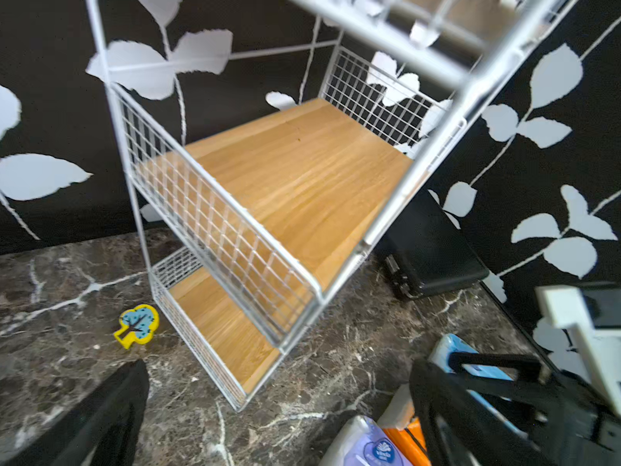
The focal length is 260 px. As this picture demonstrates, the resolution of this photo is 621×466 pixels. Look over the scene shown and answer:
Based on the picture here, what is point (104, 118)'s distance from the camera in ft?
1.029

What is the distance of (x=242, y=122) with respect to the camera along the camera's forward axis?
42.2cm

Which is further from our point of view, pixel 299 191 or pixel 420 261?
pixel 420 261

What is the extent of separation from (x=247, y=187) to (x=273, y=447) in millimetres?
315

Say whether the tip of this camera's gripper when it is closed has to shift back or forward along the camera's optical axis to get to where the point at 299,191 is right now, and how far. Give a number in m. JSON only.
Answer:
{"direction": "forward", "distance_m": 0.162}

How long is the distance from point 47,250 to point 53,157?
145 mm

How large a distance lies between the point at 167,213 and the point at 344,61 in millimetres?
378

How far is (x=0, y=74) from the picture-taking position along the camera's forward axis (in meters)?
0.234

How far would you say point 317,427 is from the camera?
1.222 ft

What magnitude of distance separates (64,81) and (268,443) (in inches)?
18.86

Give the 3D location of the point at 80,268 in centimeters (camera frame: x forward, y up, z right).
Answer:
(36.9, -5.1, -35.5)

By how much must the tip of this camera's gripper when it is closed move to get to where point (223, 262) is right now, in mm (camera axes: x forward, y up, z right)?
(95, 28, -56)

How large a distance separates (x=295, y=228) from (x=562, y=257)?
675mm

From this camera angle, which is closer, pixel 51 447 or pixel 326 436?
pixel 51 447

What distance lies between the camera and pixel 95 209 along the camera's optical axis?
0.401 meters

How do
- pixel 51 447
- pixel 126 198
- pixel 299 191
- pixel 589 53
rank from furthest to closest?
pixel 589 53 → pixel 126 198 → pixel 299 191 → pixel 51 447

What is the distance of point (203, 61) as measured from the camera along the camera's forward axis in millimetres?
326

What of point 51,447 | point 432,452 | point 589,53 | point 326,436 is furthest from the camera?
point 589,53

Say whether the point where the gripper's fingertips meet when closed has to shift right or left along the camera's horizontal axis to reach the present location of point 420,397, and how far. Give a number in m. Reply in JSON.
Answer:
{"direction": "right", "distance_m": 0.047}

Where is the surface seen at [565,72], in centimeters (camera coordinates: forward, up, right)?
(55.9, 29.7, 49.6)

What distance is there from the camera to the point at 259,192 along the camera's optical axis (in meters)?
0.240

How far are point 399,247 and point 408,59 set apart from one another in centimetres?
51.7

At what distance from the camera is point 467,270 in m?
0.578

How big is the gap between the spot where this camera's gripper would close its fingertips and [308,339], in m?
0.364

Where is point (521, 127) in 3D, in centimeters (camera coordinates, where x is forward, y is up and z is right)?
(63.1, 22.1, 46.7)

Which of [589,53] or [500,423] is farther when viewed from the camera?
[589,53]

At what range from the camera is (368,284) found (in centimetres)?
55.2
